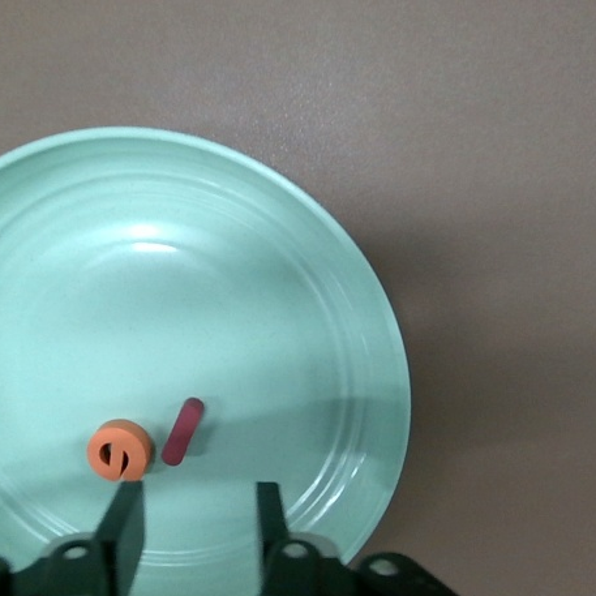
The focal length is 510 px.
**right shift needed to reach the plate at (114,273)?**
No.

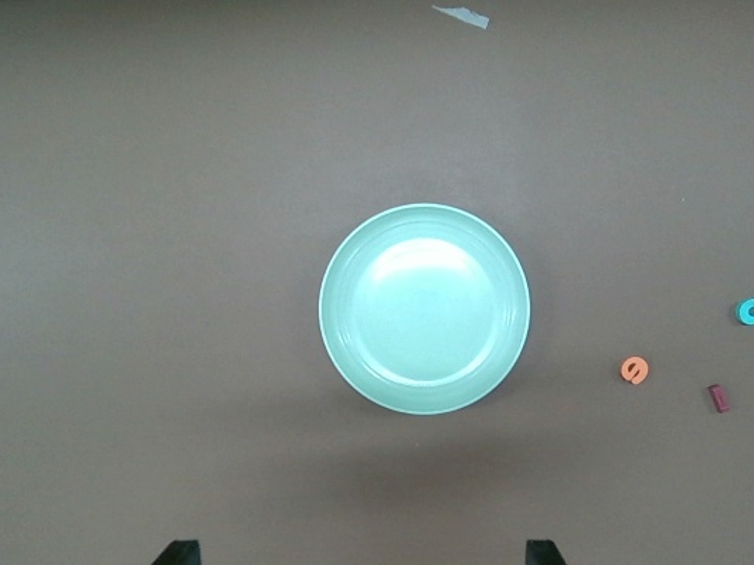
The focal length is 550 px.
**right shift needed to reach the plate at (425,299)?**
Yes.

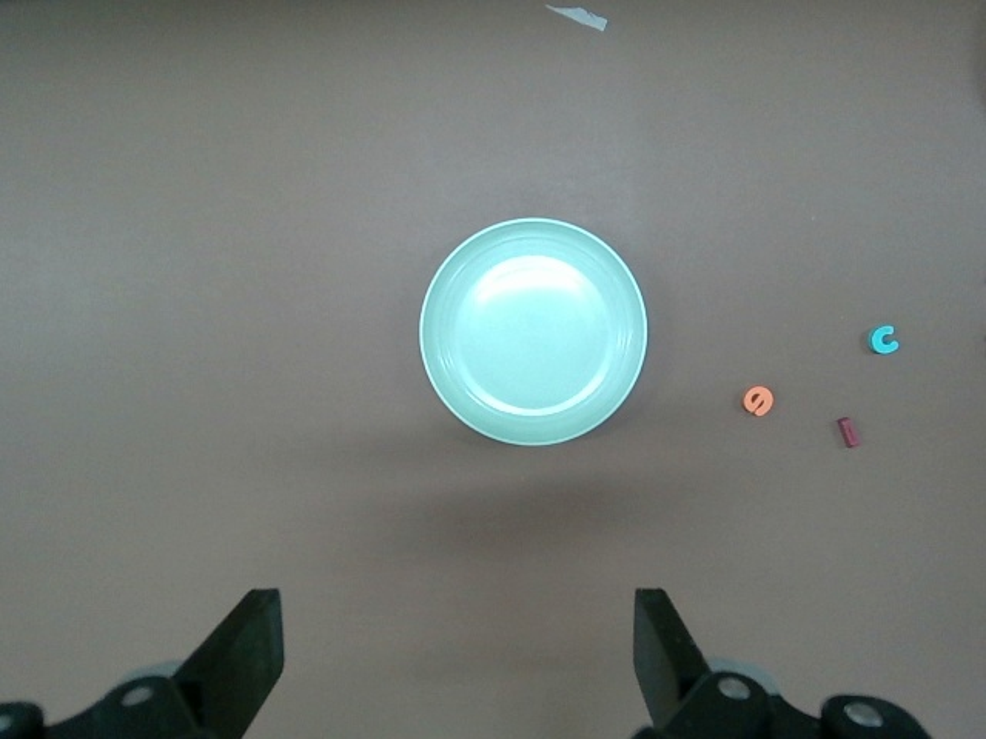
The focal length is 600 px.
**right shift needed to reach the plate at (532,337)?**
Yes.

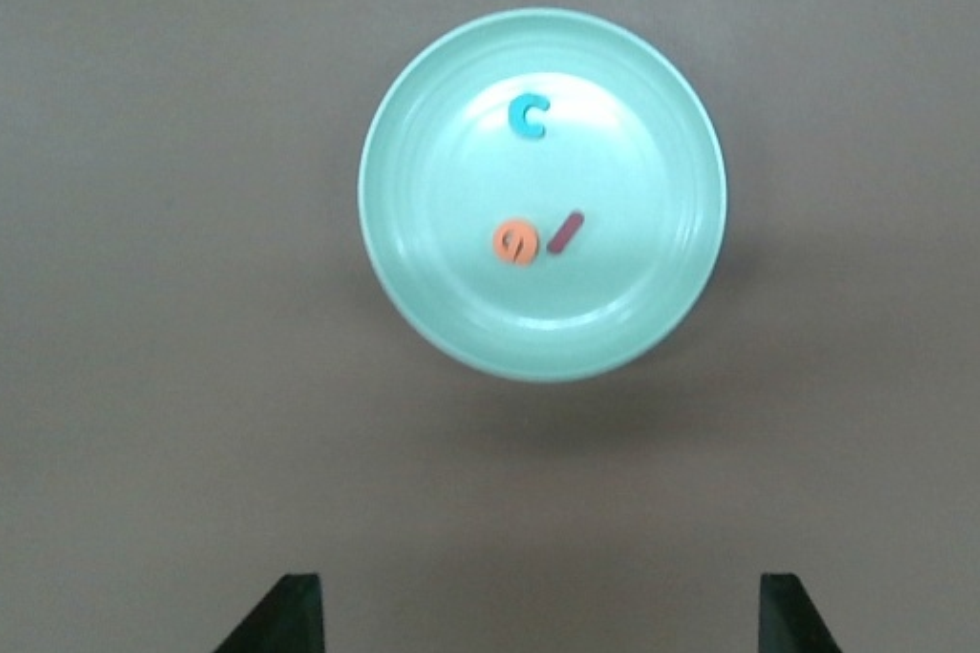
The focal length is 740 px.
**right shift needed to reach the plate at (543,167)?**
No.

